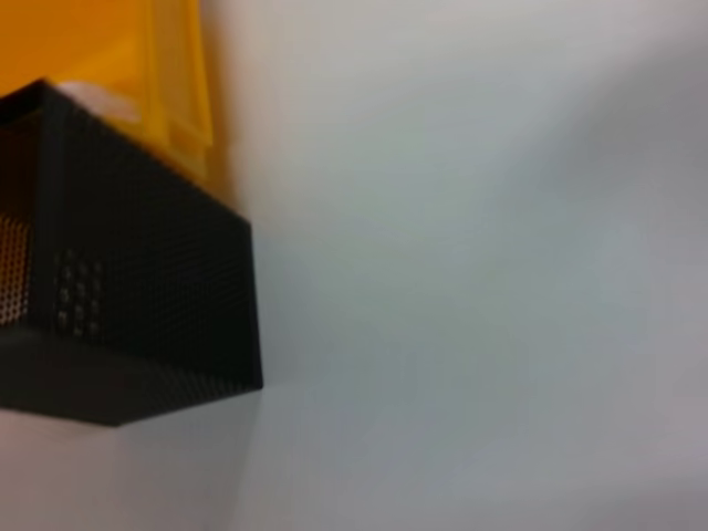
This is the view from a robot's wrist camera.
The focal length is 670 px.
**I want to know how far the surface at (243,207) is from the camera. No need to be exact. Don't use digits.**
Twenty-nine centimetres

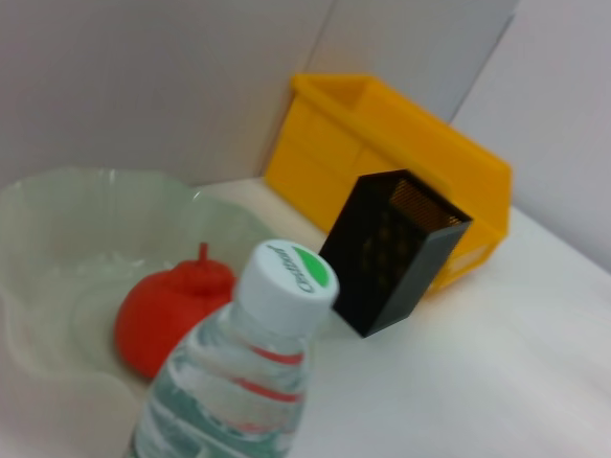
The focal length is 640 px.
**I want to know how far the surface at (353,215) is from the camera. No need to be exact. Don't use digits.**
Forty-nine centimetres

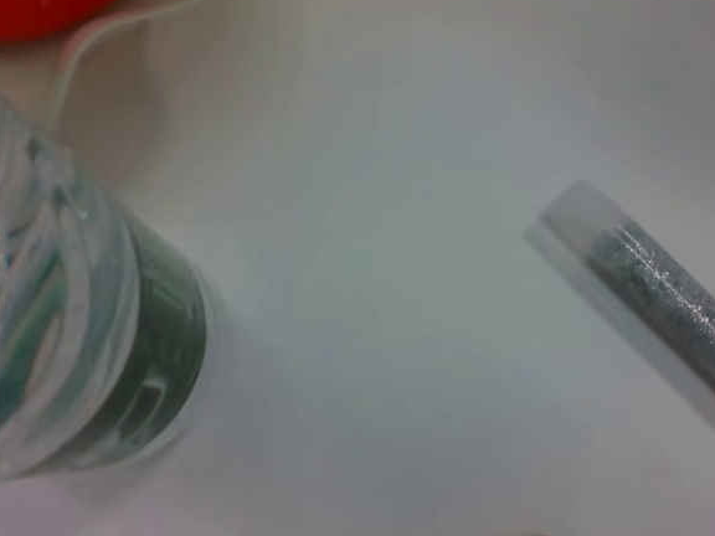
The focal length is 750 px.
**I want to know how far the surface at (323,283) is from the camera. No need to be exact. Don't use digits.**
Twenty-one centimetres

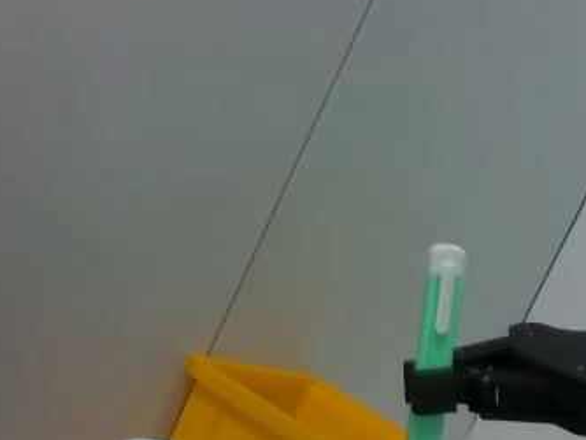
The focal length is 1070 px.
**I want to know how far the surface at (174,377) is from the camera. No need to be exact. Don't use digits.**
Sixty-two centimetres

